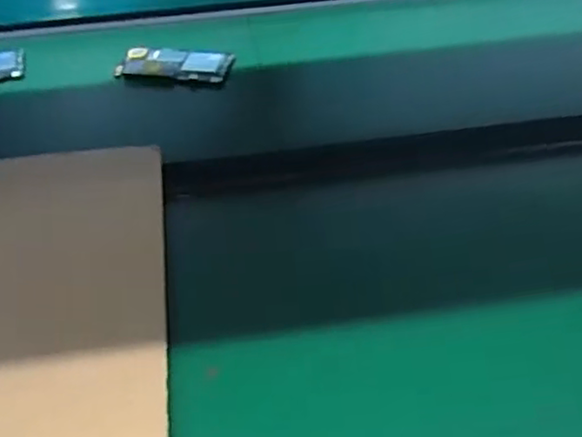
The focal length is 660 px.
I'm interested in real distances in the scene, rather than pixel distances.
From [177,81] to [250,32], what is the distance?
0.500 feet

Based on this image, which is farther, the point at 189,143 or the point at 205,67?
the point at 189,143

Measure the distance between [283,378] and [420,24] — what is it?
0.558m

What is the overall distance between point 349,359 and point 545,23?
54.3cm

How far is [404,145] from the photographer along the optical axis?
0.632 m

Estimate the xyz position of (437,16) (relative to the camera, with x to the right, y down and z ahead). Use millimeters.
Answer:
(183, -254, 845)

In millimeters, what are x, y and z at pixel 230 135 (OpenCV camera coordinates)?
(-101, -139, 1109)

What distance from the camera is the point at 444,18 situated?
0.847 metres

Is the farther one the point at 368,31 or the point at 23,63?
the point at 368,31

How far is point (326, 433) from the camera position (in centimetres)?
44.6

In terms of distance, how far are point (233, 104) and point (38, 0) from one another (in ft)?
1.123

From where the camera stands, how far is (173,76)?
2.298ft

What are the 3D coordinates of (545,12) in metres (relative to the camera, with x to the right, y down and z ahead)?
(0.308, -0.250, 0.825)

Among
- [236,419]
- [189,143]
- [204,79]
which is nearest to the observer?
[236,419]

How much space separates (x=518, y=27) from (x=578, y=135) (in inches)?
9.39

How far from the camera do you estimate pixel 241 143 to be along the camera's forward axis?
1.114m

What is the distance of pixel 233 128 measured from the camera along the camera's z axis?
110.2 centimetres

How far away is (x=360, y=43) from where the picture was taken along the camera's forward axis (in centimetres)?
82.6

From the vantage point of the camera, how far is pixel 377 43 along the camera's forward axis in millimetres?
827

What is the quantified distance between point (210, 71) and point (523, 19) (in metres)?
0.394

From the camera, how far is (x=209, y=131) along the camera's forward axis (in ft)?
3.636

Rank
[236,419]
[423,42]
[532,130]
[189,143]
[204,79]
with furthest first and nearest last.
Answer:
[189,143] > [423,42] > [204,79] > [532,130] > [236,419]
